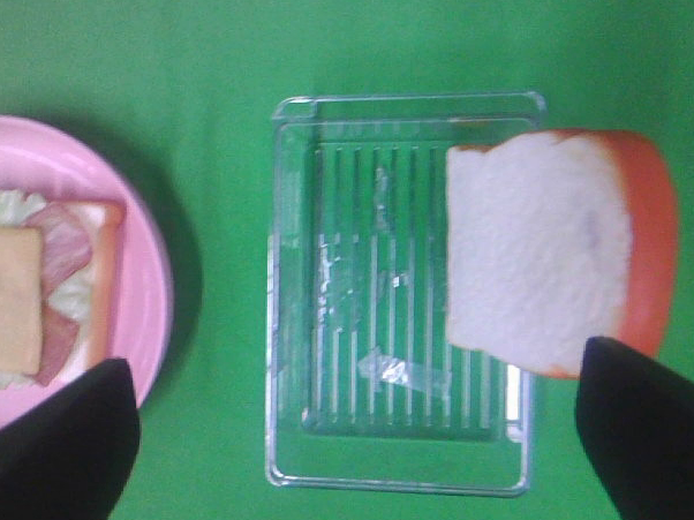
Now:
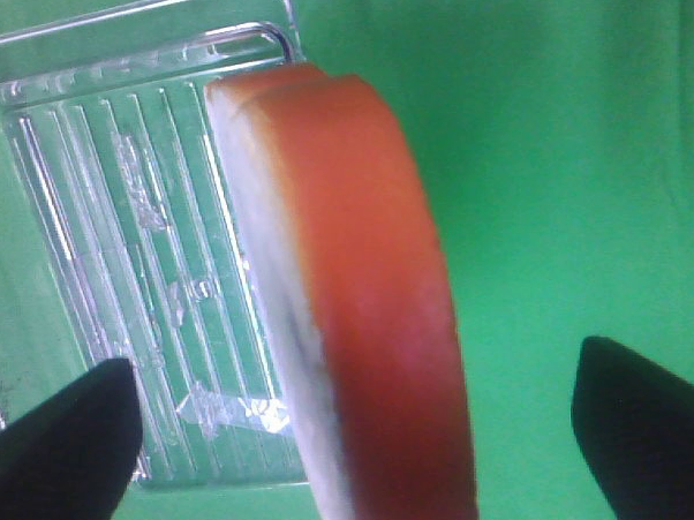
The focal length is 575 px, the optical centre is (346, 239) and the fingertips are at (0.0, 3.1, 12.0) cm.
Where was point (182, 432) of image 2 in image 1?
[355, 385]
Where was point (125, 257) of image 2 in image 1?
[355, 249]
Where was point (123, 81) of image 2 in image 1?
[392, 137]
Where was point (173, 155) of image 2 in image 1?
[408, 188]
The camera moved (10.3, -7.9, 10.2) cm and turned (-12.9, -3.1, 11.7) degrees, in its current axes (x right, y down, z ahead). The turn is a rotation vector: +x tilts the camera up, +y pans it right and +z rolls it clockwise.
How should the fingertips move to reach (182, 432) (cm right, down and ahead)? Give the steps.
Same point in image 1: (355, 385)
Lens distortion: small
With the camera's turn undone = (355, 385) rotated by (12.9, 3.1, -11.7) degrees = (401, 246)
Shift in x = 401 - 182 = 219 px
Pixels from centre = 401 - 346 = 55 px
Depth = (focal length * move right - pixels from centre * move ahead) / shift = (575 * 10.3 - 55 * 10.2) / 219 = (5922.5 - 561) / 219 = 5361.5 / 219 = 24.5 cm
Right of the camera = (x - centre x) * depth / focal length = (182 - 346) * 24.5 / 575 = -7.0 cm
Down from the camera = (y - centre y) * depth / focal length = (432 - 239) * 24.5 / 575 = 8.2 cm
Offset = (right, down, depth) - fingertips = (-7.0, 8.2, 24.5) - (0.0, 3.1, 12.0) = (-7.0, 5.1, 12.5) cm
Would the fingertips close on that exact spot? no
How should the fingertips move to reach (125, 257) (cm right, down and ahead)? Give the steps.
Same point in image 1: (355, 249)
Lens distortion: small
With the camera's turn undone = (355, 249) rotated by (12.9, 3.1, -11.7) degrees = (375, 113)
Shift in x = 375 - 125 = 250 px
Pixels from centre = 375 - 346 = 29 px
Depth = (focal length * move right - pixels from centre * move ahead) / shift = (575 * 10.3 - 29 * 10.2) / 250 = (5922.5 - 295.8) / 250 = 5626.7 / 250 = 22.5 cm
Right of the camera = (x - centre x) * depth / focal length = (125 - 346) * 22.5 / 575 = -8.6 cm
Down from the camera = (y - centre y) * depth / focal length = (257 - 239) * 22.5 / 575 = 0.7 cm
Offset = (right, down, depth) - fingertips = (-8.6, 0.7, 22.5) - (0.0, 3.1, 12.0) = (-8.6, -2.4, 10.5) cm
Would the fingertips close on that exact spot? no
